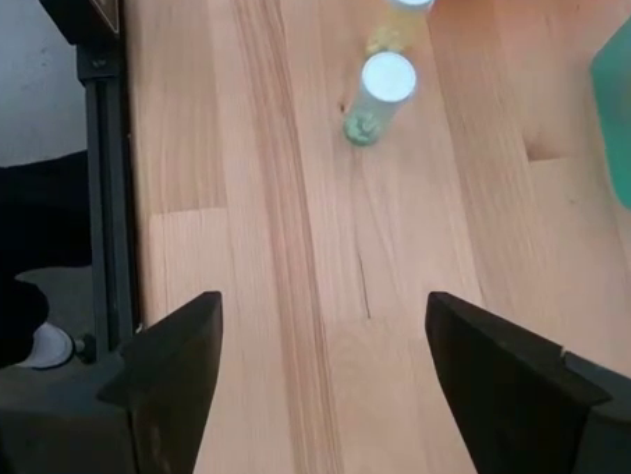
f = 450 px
The surface at <323, 364> — depth?
A) 12.1 centimeters
B) 25.5 centimeters
=> B
Checking: how far is the surface at <99, 6> from my camera right now?
A) 45.6 centimeters
B) 23.8 centimeters
=> B
Could you check if the surface at <571, 57> is closer to the camera than 40 centimeters?
A) No
B) Yes
=> B
